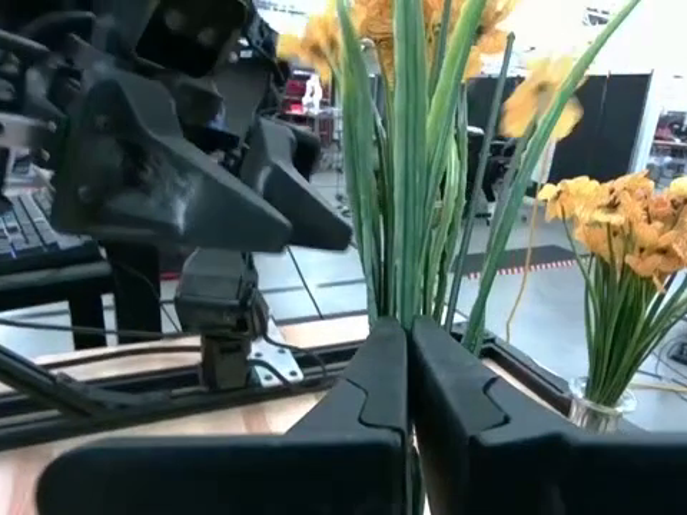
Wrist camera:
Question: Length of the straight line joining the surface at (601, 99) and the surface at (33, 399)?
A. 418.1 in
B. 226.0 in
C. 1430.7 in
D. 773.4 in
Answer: B. 226.0 in

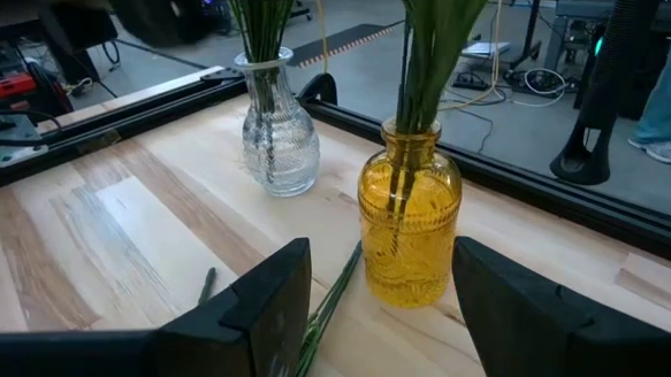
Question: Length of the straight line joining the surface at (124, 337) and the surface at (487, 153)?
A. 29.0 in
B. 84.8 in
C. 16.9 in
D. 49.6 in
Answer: B. 84.8 in

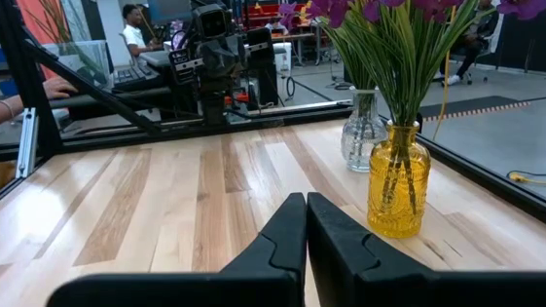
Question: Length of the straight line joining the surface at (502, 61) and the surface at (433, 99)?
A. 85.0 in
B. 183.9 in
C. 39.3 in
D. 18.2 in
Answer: A. 85.0 in

